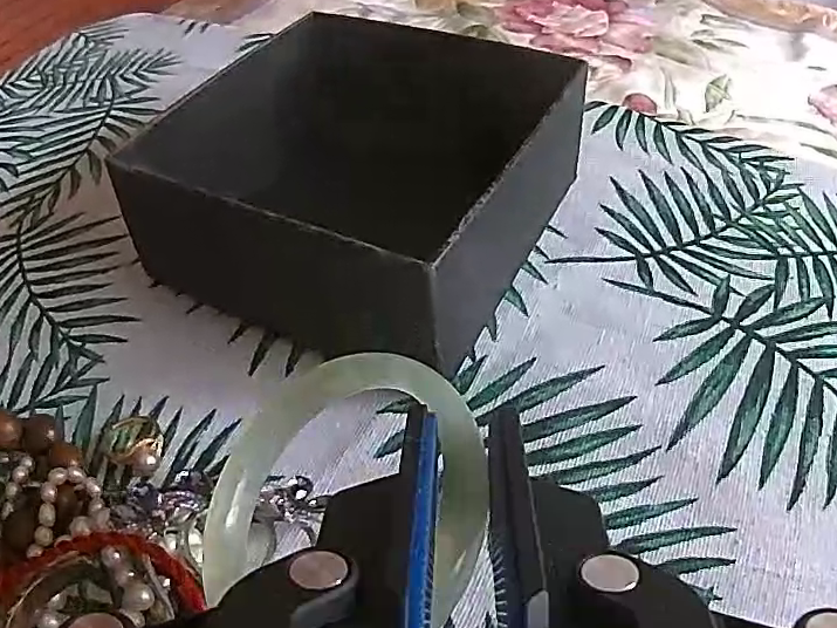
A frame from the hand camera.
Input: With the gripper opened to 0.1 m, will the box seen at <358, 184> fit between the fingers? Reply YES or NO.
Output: NO
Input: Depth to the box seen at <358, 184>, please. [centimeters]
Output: 29.8 cm from the camera.
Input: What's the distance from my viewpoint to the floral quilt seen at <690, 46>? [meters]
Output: It's roughly 1.060 m from the lens.
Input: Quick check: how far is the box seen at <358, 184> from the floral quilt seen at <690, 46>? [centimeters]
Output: 91.0 cm or so.
